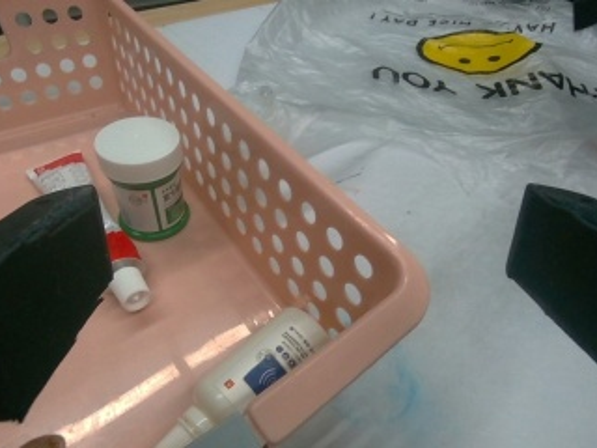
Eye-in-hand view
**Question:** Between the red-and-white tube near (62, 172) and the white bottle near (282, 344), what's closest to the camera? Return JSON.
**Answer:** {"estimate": "white bottle"}

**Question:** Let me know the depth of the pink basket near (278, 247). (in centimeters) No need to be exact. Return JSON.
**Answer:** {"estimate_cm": 18}

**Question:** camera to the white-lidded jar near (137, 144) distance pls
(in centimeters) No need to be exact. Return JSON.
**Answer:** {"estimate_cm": 19}

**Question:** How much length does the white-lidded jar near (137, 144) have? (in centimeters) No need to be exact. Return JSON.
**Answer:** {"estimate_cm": 6}

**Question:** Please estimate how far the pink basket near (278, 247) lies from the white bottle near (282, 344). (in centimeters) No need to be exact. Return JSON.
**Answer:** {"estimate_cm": 4}

